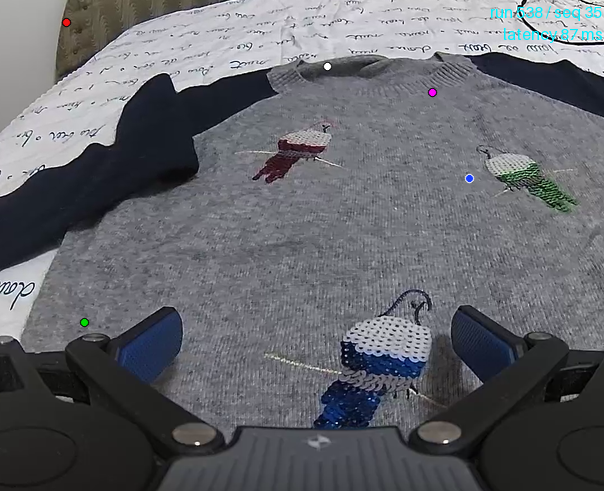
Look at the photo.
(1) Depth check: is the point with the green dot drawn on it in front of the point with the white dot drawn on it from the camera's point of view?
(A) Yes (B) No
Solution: (A) Yes
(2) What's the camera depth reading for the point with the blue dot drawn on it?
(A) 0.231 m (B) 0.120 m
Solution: (A) 0.231 m
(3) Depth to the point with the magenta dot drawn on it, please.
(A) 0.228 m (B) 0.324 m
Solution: (B) 0.324 m
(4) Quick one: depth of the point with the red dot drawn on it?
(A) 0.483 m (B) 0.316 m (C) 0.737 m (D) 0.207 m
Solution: (C) 0.737 m
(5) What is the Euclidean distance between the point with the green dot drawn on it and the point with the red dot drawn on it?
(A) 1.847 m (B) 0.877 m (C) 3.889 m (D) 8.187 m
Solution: (B) 0.877 m
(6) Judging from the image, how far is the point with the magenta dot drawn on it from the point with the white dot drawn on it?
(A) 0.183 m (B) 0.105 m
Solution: (B) 0.105 m
